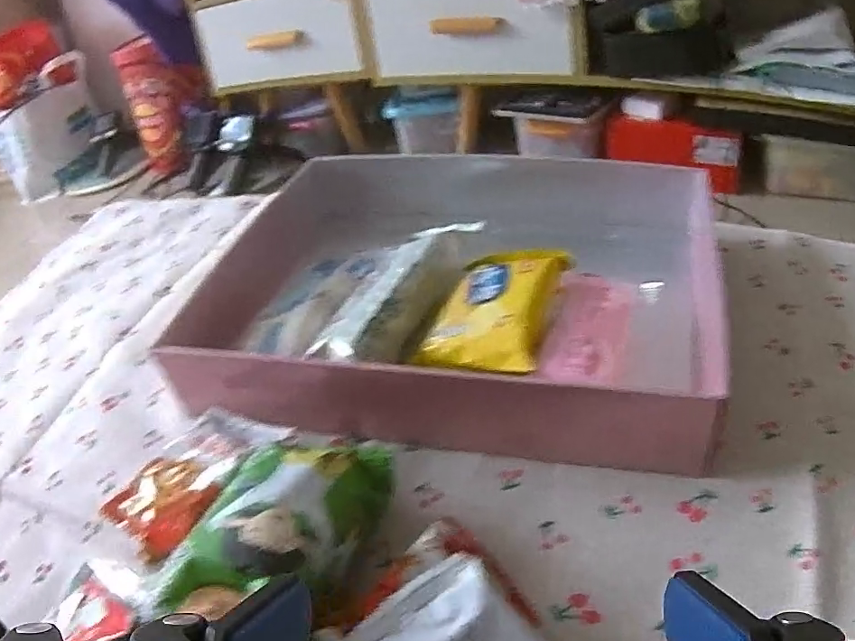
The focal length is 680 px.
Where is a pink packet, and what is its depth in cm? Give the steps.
Location: (584, 347)
Opposite edges: (554, 323), (626, 339)
Size in the image = √((626 - 554)² + (339 - 323)²) = 74 px
Physical size ≈ 3.3 cm
Distance from the camera = focal length · physical size / size in the image = 680 · 3.3 / 74 = 30.3 cm
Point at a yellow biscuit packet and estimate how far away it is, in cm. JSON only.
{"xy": [488, 326], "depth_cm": 29.3}
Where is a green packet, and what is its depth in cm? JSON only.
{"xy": [298, 509], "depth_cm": 21.3}
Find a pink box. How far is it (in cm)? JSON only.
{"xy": [634, 224], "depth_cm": 39.5}
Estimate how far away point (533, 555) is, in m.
0.248
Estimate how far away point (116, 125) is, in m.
1.443
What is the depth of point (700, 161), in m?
1.029
